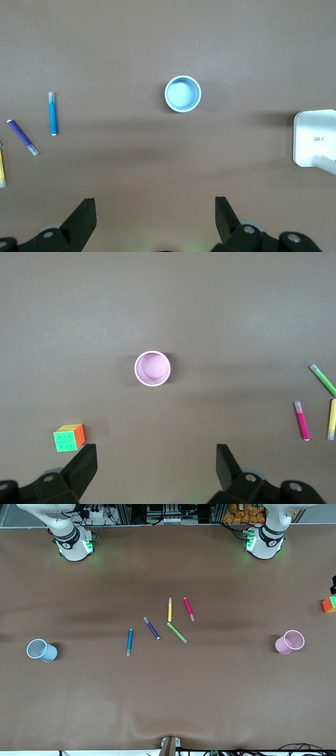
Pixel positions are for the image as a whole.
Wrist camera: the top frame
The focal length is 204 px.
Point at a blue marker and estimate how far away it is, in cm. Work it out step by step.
Position in the image: (53, 113)
Opposite edges: (51, 92), (54, 135)
Size in the image = sqrt((54 - 51)^2 + (135 - 92)^2) = 43 px
Physical size ≈ 13.2 cm
Distance from the camera = focal length * physical size / size in the image = 204 * 13.2 / 43 = 62.6 cm
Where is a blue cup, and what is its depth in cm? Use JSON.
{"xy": [183, 94], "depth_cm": 58.0}
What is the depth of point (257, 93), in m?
0.585
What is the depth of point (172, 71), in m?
0.583
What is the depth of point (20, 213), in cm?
68.4
